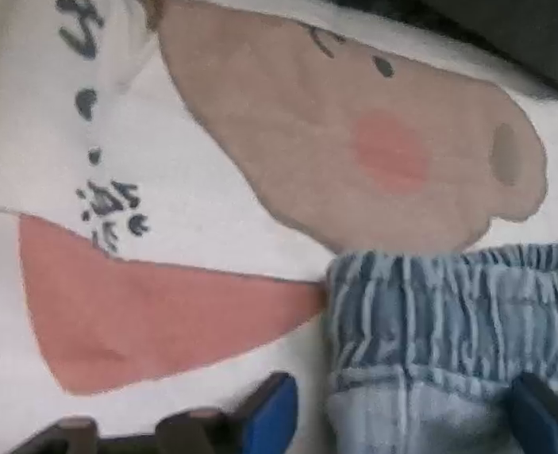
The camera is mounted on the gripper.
[request] How far does the cartoon bear near (346, 131) lie from the point of view of this shot in cm?
[reply] about 20.4 centimeters
[request] How far off is the point at (90, 223) from the cartoon bear near (346, 131) in cm?
[reply] about 10.2 centimeters
[request] Determine the additional camera distance of the point at (540, 150) over the point at (109, 248). Report lengths in cm.
[reply] about 12.7 centimeters
[request] Is the point at (196, 140) nearer the camera than the point at (25, 356), or is it the reverse?
[reply] the point at (25, 356)
[request] Work out how far the point at (86, 447) is from the camera's viewpoint. Report lengths in cm.
[reply] about 9.2 centimeters
[request] How far back from the lens is the point at (90, 223) in cm?
[reply] about 13.7 centimeters
[request] In three-dimensional space, how far apart are the point at (109, 248) and the point at (86, 447) in cm?
[reply] about 5.9 centimeters
